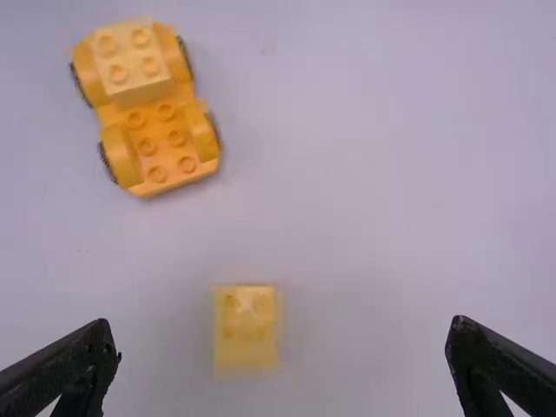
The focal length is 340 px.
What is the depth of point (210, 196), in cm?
20.5
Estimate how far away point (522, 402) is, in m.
0.066
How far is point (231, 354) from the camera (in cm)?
18.1
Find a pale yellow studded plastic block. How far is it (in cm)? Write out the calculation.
Position in the image: (248, 310)
Endpoints: (247, 285), (248, 369)
Size in pixels = √((248 − 247)² + (369 − 285)²) = 84 px
Real size ≈ 4.7 cm
Distance from the camera = focal length × real size / size in pixels = 340 × 4.7 / 84 = 19.0 cm
